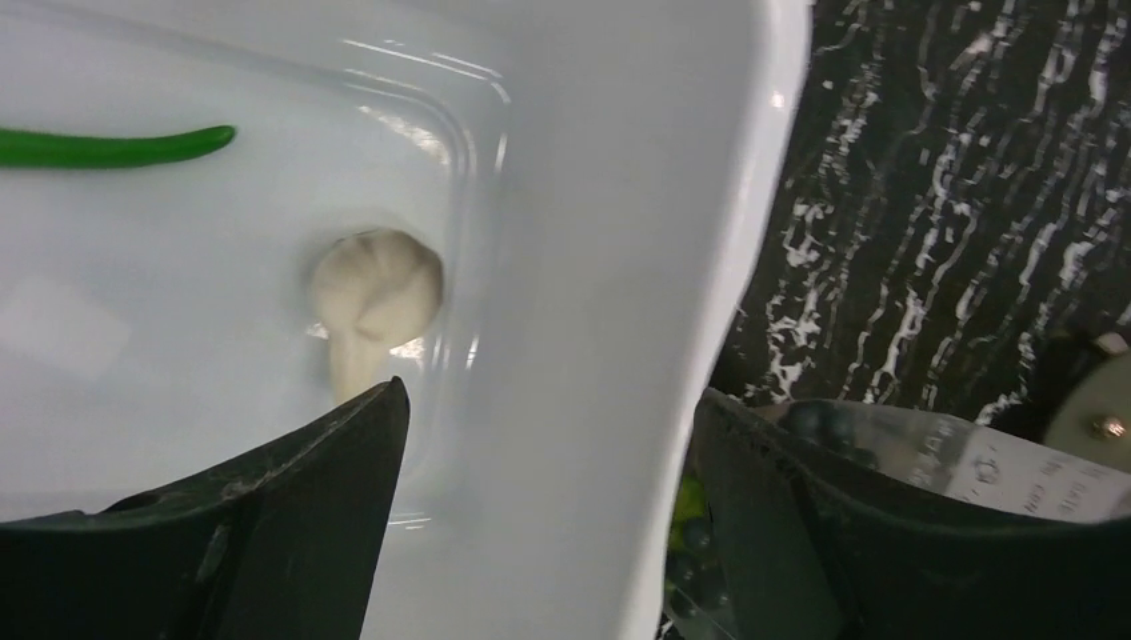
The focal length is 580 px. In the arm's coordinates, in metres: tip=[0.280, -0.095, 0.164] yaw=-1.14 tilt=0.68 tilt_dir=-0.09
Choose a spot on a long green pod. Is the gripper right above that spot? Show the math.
Long green pod: pixel (34, 150)
Spot straight below the gripper: (444, 286)
Offset right in the image ~ -0.146 m
Offset up in the image ~ 0.063 m
Image right, in the arm's axes = (cos(yaw), sin(yaw)) = (cos(-1.14), sin(-1.14)) = (0.418, -0.909)
Image up, in the arm's axes = (-sin(yaw), cos(yaw)) = (0.909, 0.418)
Move = offset right * image right + offset up * image up = -0.146 * (0.418, -0.909) + 0.063 * (0.909, 0.418) = (-0.004, 0.159) m
Goal = tip + move = (0.280, -0.095) + (-0.004, 0.159) = (0.276, 0.064) m
Length of the move = sqrt((-0.004)**2 + 0.159**2) = 0.159 m
Lined up (within 0.02 m)? 0.159 >= 0.02, so no
